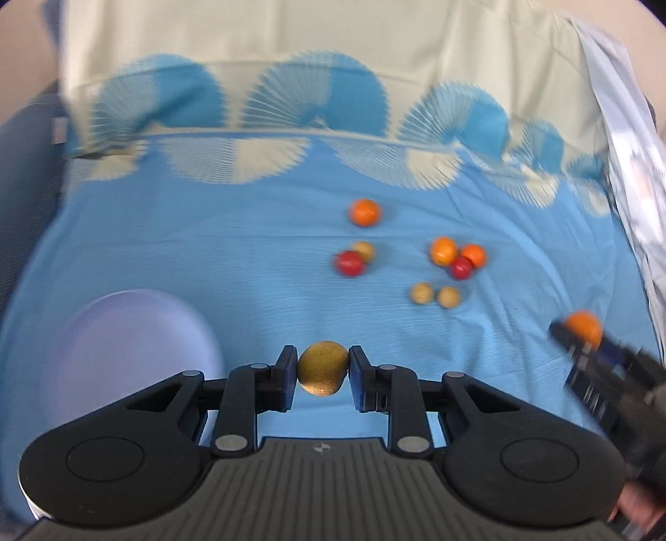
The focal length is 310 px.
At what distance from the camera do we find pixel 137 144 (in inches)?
17.07

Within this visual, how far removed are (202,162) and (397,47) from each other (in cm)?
39.2

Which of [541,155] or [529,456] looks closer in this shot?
[529,456]

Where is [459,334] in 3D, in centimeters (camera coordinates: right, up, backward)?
(15.4, -6.4, -33.0)

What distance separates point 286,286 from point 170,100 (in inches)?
14.81

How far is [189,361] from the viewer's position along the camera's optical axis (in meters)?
0.266

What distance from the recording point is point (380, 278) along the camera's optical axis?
36.5 cm

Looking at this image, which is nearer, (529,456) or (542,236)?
(529,456)

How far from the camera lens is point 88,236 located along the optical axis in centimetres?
33.1

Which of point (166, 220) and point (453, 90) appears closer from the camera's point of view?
point (166, 220)

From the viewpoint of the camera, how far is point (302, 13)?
1.171 ft

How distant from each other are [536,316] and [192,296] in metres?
0.445

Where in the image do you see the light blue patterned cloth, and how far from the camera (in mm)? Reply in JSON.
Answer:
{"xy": [250, 266], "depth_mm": 351}

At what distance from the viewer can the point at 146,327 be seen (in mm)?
277

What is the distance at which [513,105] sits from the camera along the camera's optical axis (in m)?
0.487

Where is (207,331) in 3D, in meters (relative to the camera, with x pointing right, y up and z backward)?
(-0.120, -0.053, -0.299)

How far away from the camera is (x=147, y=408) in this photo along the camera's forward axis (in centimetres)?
7.4

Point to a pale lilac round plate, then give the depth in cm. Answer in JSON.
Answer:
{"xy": [124, 345], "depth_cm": 26.3}

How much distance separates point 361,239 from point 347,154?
191 mm
